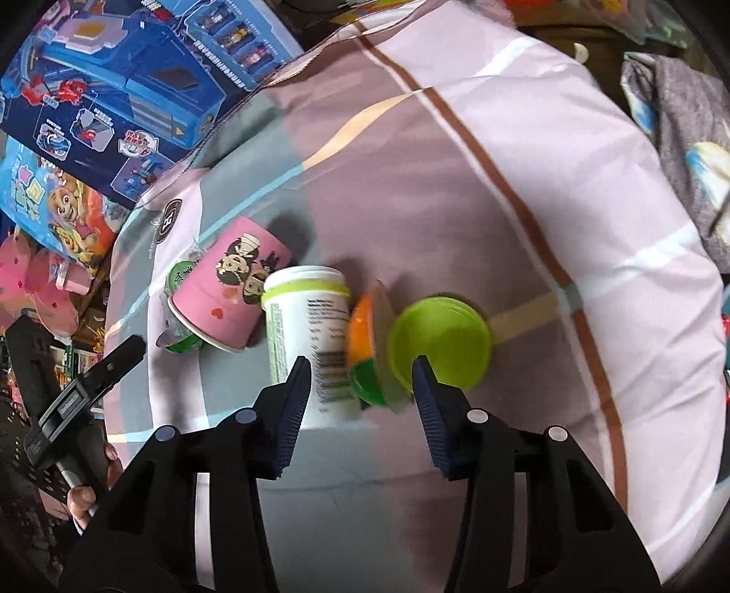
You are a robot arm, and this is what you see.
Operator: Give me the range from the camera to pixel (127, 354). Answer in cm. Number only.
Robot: 15.5
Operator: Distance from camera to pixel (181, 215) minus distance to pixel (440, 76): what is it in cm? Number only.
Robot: 15.6
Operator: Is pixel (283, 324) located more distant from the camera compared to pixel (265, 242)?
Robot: No
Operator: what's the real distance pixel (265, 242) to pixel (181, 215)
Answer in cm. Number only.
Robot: 27.0
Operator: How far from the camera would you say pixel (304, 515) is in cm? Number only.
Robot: 15.3
